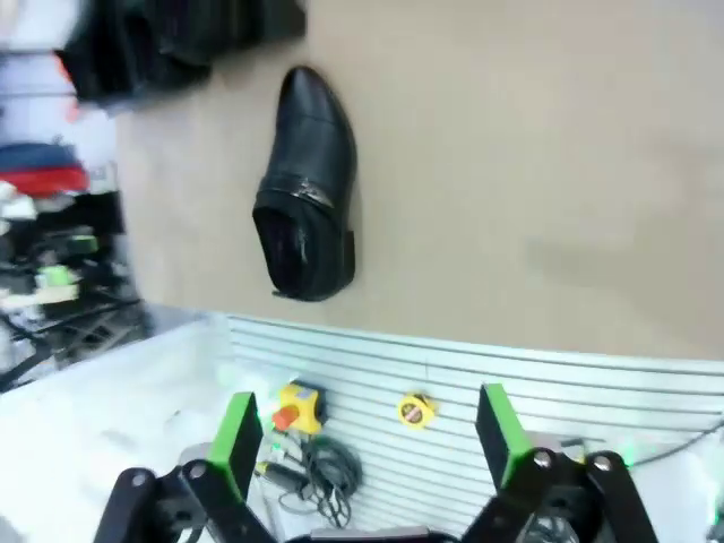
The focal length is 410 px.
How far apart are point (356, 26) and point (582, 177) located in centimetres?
29.5

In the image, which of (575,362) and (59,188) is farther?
(59,188)

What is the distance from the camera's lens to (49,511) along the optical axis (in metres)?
0.77

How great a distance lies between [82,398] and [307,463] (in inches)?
46.47

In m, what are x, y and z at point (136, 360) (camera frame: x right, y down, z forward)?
(-1.046, 0.375, 1.673)

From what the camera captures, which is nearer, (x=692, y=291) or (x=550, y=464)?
(x=550, y=464)

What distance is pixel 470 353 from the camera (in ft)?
1.94

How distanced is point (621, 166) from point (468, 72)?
0.571ft

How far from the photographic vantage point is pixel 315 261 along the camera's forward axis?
0.42 meters

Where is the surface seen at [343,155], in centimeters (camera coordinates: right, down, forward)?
(-2.1, -13.4, 43.2)

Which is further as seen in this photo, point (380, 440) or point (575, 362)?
point (380, 440)

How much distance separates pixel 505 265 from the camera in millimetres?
397

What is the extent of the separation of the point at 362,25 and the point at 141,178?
529mm

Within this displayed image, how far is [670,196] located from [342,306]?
395mm

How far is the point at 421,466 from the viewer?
0.69 m

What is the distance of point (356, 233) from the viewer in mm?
480

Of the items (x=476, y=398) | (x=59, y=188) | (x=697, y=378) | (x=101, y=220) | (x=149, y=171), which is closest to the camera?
(x=697, y=378)

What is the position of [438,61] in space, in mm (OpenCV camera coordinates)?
(78, -224, 376)

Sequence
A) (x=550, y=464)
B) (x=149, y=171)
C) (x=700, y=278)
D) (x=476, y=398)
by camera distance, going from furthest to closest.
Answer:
(x=149, y=171), (x=476, y=398), (x=700, y=278), (x=550, y=464)

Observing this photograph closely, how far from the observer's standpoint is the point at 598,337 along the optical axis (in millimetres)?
359

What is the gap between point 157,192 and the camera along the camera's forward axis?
68.1 centimetres

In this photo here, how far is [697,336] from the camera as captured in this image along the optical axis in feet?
0.99

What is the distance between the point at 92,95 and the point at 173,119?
15.4 cm
